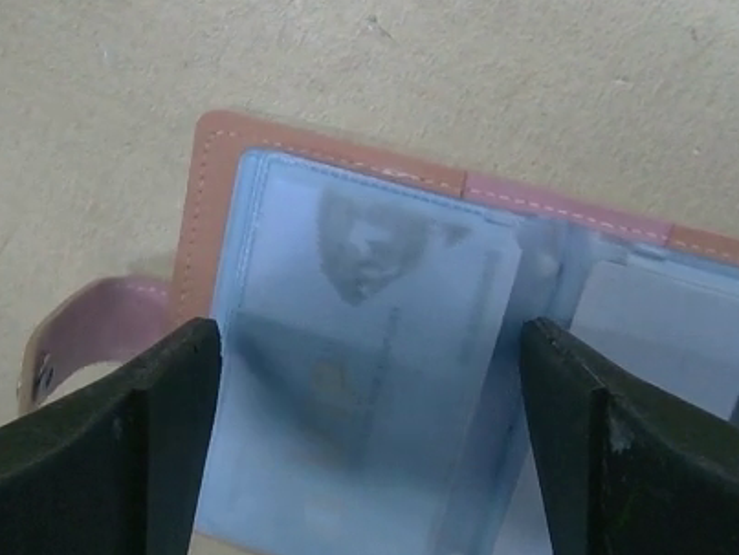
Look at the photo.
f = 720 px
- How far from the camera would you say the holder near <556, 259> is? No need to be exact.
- Somewhere near 14cm.
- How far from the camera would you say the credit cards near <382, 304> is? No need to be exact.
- Somewhere near 15cm.
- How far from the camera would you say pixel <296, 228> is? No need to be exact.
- Somewhere near 15cm.
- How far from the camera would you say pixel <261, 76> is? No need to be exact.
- Somewhere near 15cm.
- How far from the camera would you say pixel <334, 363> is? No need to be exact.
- Somewhere near 16cm.
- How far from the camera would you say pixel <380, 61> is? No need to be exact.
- Somewhere near 15cm.
